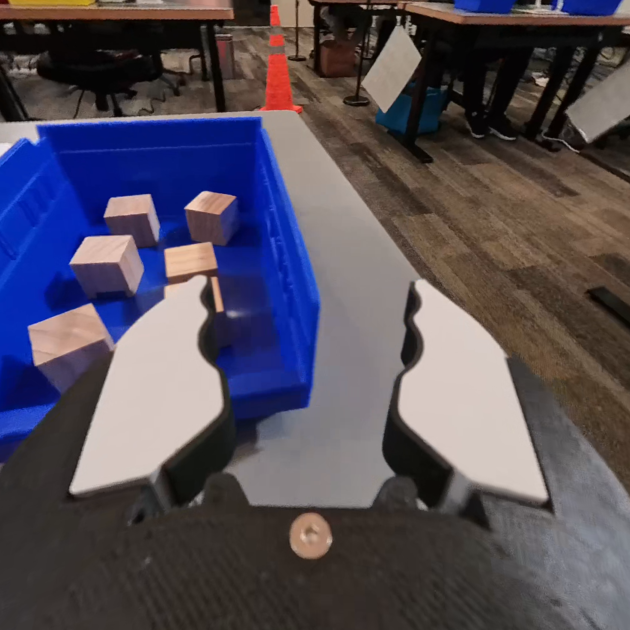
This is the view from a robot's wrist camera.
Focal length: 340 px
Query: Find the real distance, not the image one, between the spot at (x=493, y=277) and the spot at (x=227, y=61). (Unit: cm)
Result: Approximately 365.8 centimeters
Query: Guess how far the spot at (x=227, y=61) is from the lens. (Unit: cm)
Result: Approximately 349.5 centimeters
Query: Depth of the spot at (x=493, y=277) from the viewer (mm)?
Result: Approximately 1441 millimeters
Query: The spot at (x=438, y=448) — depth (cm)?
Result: Approximately 6.9 centimeters
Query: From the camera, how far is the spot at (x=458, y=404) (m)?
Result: Approximately 0.078 meters
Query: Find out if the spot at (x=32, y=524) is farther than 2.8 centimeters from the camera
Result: Yes
